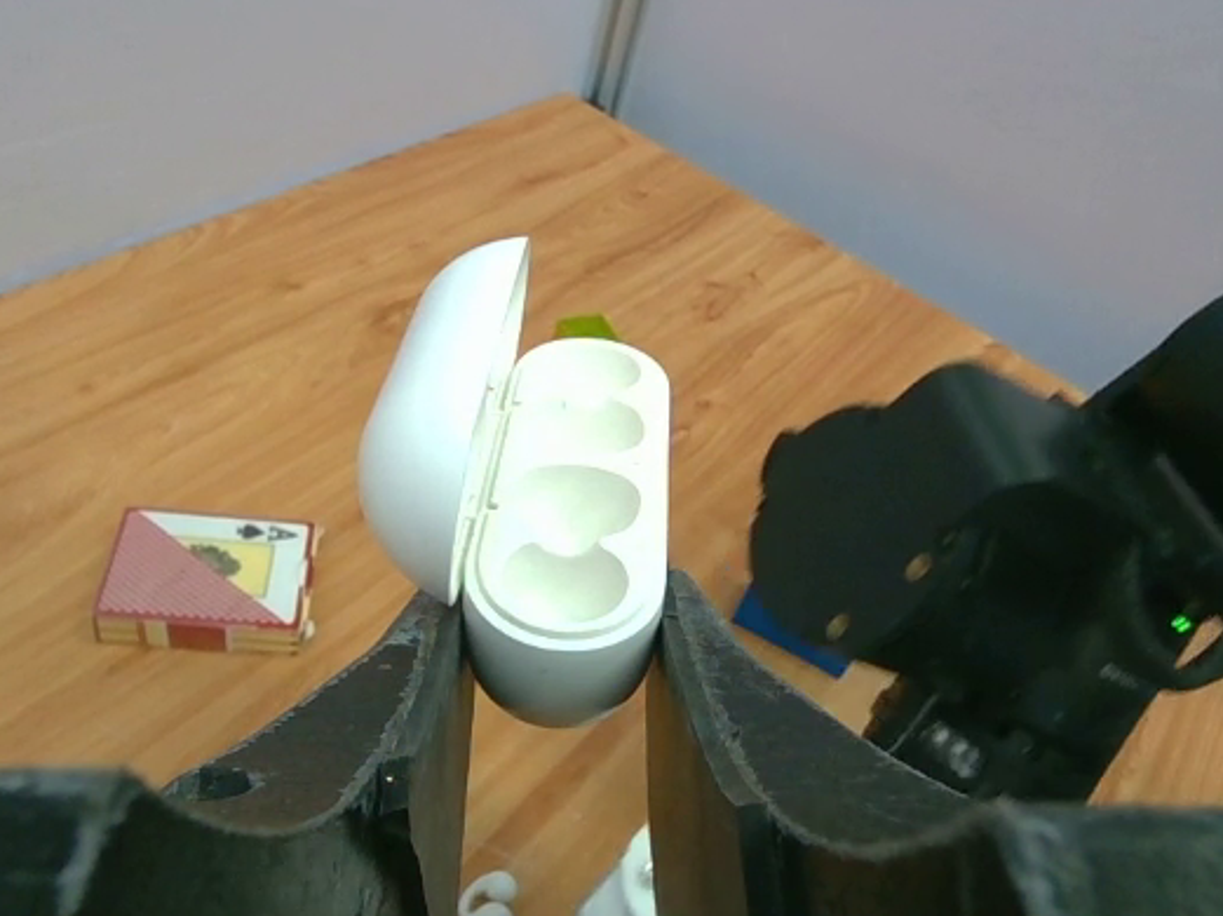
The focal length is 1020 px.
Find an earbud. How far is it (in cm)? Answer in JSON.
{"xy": [484, 903], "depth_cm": 40.9}
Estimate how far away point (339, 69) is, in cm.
71.3
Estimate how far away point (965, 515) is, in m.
0.20
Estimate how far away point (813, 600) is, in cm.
22.1
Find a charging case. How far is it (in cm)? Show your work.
Location: (510, 468)
Edges: (514, 238), (514, 715)
Size in the image = 715 − 238 = 477 px
Actual size ≈ 6.3 cm
Depth = focal length × actual size / size in the image = 1020 × 6.3 / 477 = 13.5 cm
